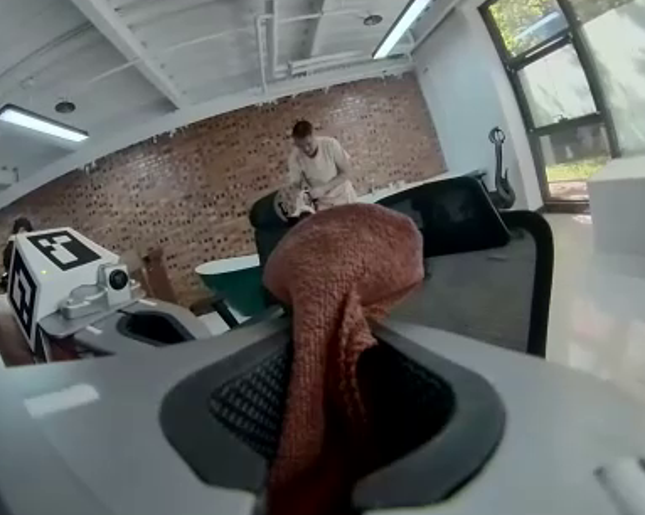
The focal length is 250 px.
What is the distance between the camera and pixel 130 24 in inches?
48.16

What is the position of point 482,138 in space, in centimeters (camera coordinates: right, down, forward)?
(203.9, -141.7, 260.9)

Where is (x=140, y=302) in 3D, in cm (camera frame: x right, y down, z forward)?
(-16.6, 4.8, 21.5)

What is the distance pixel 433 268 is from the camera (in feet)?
1.900

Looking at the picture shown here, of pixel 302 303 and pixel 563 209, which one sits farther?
pixel 563 209

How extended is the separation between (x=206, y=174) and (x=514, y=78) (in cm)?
397.2

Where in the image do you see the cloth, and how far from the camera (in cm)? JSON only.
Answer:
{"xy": [334, 332], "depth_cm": 9.8}

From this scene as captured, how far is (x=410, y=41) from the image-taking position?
2604mm

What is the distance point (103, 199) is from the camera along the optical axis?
2850mm

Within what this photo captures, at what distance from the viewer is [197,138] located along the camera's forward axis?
2.894 metres

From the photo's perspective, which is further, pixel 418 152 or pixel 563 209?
pixel 418 152

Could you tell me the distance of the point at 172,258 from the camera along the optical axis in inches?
124.04

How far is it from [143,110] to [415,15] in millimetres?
3472

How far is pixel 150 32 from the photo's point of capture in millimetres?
1415

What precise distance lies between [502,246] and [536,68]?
2.939 m

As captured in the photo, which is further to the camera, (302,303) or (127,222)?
(127,222)

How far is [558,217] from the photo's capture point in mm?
2151

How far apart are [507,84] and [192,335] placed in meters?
3.484
